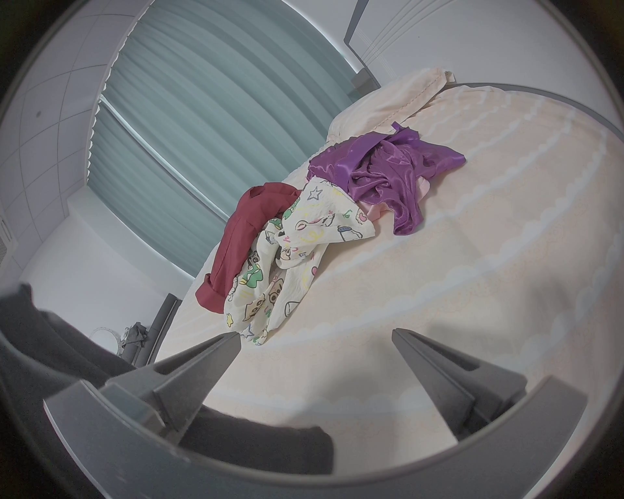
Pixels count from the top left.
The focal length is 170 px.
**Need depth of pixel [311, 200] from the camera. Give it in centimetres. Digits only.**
25.5

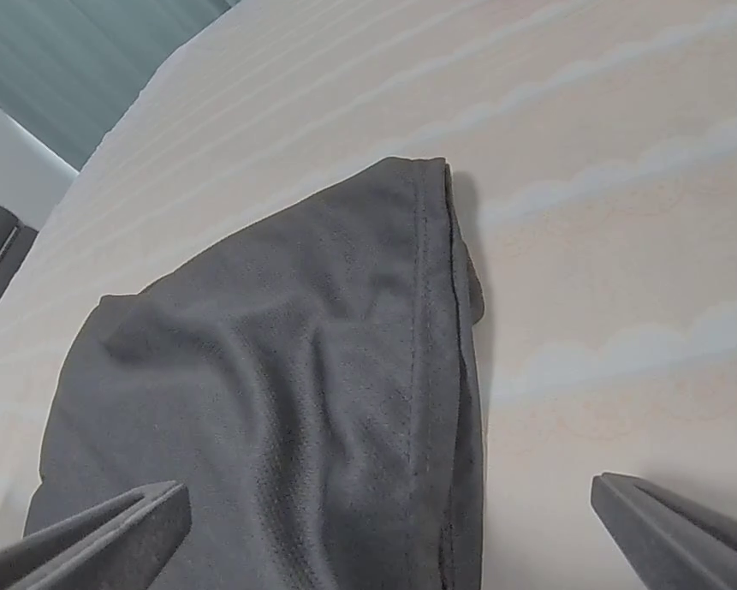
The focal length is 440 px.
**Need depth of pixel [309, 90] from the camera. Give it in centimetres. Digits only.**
38.2

